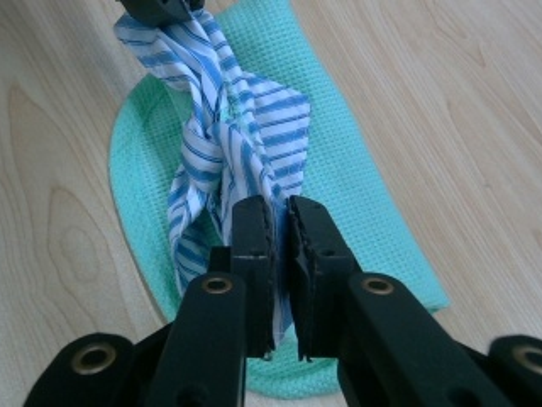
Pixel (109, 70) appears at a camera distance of 18.2 cm.
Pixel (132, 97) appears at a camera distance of 17.7 cm.
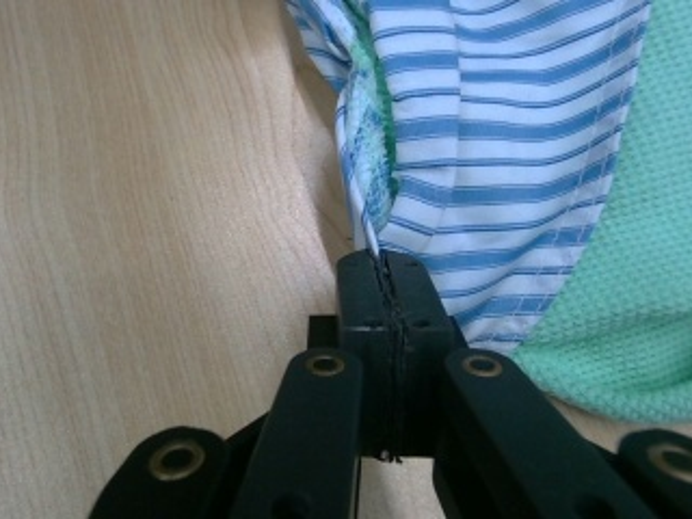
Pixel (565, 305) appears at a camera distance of 9.2 cm.
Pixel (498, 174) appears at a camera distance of 9.3 cm.
